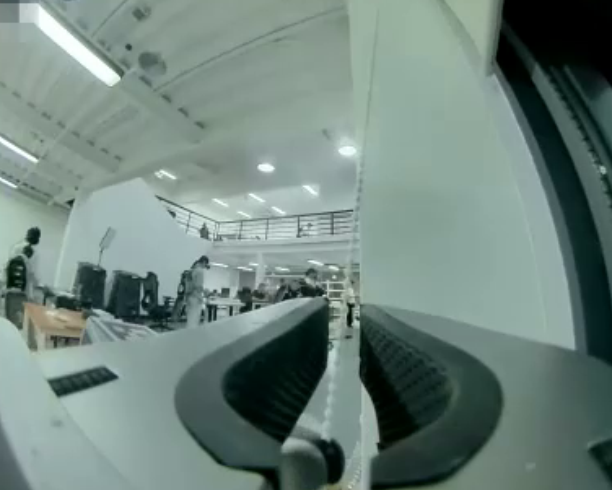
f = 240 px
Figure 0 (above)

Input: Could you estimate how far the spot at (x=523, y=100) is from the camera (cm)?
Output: 20.0 cm.
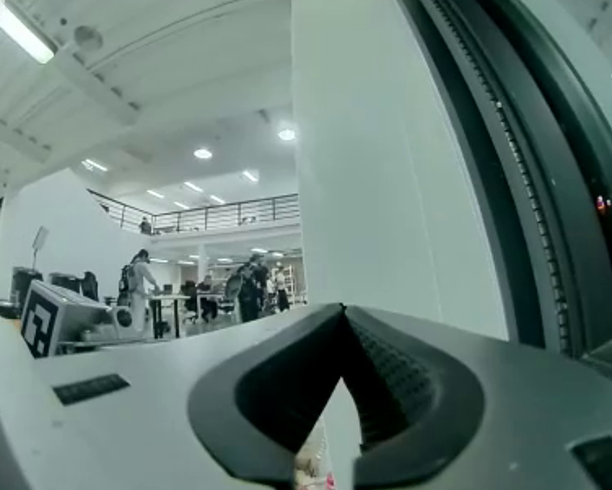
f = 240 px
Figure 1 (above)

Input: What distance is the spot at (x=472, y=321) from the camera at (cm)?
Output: 26.3 cm.
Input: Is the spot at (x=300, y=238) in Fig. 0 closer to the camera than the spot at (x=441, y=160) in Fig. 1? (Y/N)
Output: N.
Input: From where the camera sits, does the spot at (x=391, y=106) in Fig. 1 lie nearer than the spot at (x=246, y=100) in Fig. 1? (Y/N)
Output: Y.
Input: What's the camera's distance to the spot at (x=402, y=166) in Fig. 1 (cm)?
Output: 30.3 cm.
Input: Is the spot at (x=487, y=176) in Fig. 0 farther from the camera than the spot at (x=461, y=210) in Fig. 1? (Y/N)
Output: N.
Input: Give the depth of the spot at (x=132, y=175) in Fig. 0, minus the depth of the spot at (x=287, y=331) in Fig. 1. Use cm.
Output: 277.6 cm.
